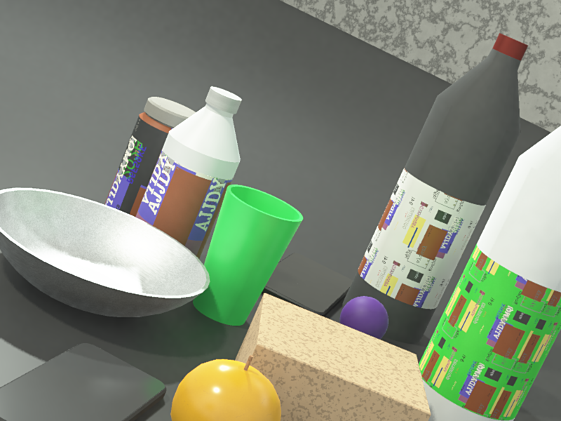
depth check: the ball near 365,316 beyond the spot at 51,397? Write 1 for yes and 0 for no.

1

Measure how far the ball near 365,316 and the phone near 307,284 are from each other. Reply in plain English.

Roughly 12.0 centimetres in a straight line.

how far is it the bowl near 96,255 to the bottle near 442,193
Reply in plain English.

I'd say 33.3 centimetres.

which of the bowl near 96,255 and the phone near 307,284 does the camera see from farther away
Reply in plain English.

The phone lies farther out.

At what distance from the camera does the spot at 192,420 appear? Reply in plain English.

Maybe 65.7 centimetres.

